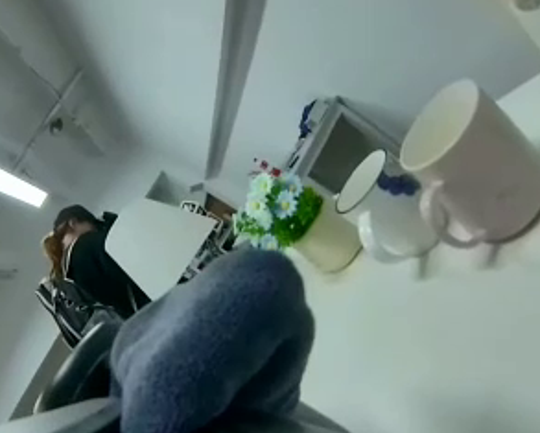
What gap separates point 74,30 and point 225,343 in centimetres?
299.1

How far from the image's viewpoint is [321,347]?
1.124 ft

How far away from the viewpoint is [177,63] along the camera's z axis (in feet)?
6.661

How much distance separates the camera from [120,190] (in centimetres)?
382.2

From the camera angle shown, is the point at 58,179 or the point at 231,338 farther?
the point at 58,179

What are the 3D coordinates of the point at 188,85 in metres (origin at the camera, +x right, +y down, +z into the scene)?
(-0.613, -1.133, 2.263)

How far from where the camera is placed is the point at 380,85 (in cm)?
167.3

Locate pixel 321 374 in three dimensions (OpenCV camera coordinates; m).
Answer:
(0.068, 0.173, 0.300)

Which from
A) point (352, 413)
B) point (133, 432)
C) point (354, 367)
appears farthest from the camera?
point (354, 367)

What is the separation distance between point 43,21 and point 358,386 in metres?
3.142

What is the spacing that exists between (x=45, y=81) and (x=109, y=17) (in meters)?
1.035

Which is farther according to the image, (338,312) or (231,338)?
(338,312)

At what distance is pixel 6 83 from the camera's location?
5.777ft

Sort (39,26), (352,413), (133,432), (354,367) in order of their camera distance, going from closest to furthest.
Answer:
(133,432) → (352,413) → (354,367) → (39,26)

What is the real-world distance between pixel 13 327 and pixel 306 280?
4.731 metres

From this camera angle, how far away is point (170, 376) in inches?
2.74

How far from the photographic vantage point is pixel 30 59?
1.788 metres

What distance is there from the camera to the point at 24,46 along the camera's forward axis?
166.6 cm

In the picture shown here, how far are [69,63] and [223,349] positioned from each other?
136.30 inches

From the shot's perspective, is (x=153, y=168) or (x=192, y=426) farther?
(x=153, y=168)

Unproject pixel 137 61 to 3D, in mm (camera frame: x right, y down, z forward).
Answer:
(-1029, -1405, 2140)

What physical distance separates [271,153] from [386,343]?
2.842 m

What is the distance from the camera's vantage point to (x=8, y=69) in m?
1.710
